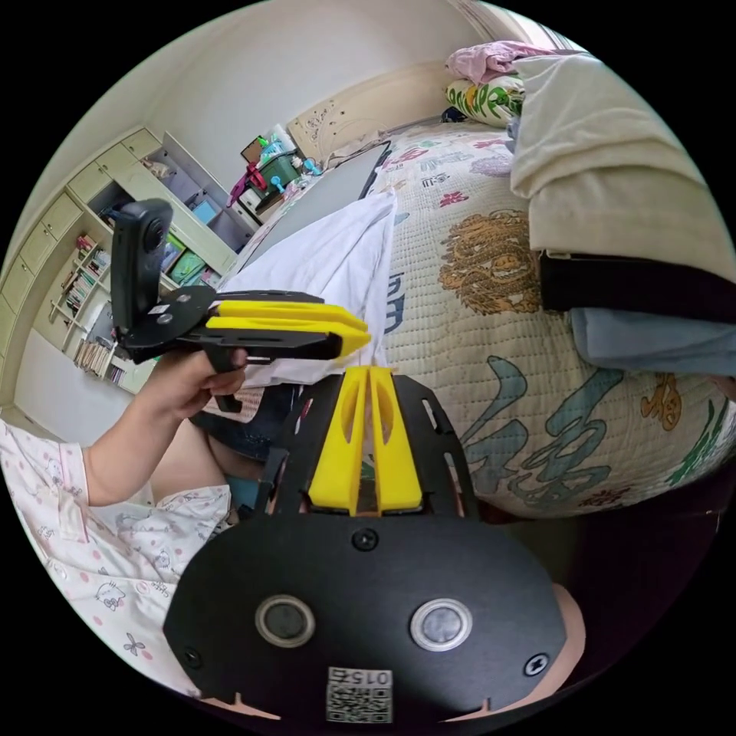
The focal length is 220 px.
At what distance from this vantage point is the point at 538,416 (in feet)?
0.409

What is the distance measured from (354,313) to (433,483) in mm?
207

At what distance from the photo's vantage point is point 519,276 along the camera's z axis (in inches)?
6.17

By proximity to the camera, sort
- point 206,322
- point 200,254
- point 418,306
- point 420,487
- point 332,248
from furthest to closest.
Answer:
point 200,254 > point 332,248 > point 418,306 > point 206,322 > point 420,487

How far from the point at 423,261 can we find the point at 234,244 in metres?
3.474

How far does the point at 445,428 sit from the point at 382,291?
0.193 metres

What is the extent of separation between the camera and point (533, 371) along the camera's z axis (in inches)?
5.14

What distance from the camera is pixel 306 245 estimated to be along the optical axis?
356mm

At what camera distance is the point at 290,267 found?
34.2 centimetres

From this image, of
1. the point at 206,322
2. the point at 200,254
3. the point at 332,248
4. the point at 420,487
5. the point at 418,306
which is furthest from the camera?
the point at 200,254

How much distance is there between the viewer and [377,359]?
0.198 m

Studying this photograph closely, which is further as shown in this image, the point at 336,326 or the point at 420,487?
the point at 336,326

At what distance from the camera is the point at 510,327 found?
0.147 metres

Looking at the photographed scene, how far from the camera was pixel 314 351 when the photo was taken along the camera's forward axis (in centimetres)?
13.2

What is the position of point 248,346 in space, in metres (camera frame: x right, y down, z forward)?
(-0.067, -0.017, 0.115)

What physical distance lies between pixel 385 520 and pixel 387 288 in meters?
0.231

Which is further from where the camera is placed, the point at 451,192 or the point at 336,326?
the point at 451,192

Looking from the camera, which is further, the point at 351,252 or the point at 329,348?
the point at 351,252

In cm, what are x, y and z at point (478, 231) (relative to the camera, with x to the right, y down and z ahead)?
(13.9, -17.3, 20.4)

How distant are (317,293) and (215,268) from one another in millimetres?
2900

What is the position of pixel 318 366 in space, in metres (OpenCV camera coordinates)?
(-0.047, -0.010, 0.223)

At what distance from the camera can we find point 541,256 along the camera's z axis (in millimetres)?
94

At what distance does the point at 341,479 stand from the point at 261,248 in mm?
812
